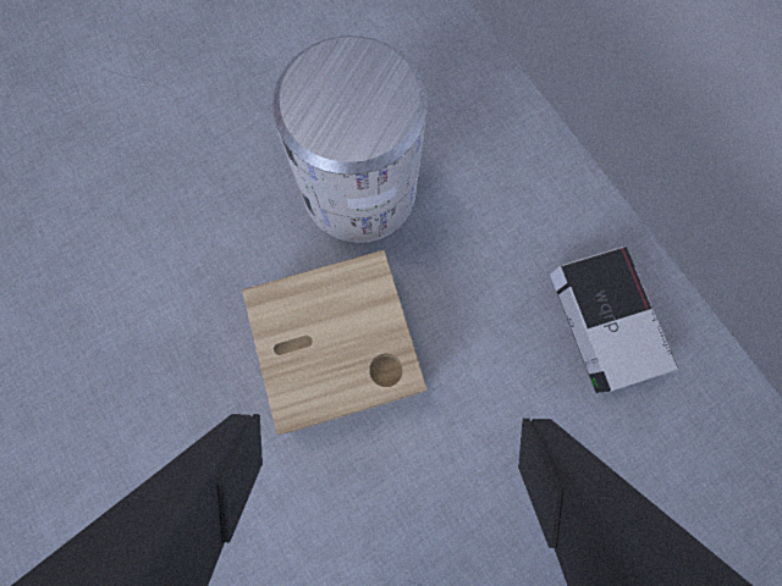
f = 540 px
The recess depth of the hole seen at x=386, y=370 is 1.5 cm.
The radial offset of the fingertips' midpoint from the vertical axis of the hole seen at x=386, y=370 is 3.1 cm.
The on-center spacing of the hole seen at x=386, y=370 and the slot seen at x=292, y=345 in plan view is 5.3 cm.
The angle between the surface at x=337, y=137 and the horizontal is 0°.
